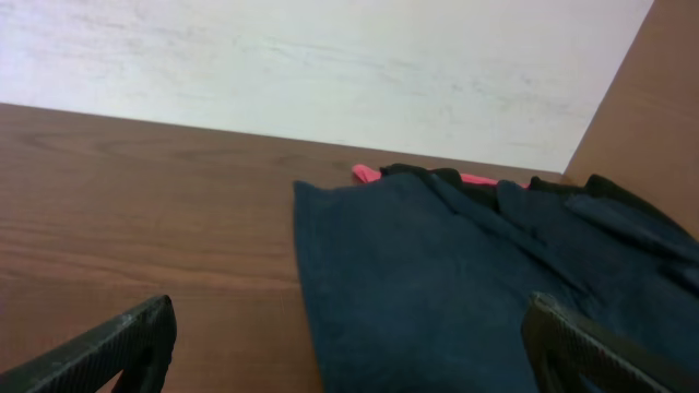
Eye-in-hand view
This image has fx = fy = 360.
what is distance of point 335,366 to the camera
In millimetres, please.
263
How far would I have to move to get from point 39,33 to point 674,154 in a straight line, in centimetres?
91.9
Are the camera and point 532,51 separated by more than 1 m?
No
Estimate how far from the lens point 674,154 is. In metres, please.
0.508
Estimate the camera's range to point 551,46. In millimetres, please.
573
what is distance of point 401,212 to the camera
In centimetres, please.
44.0
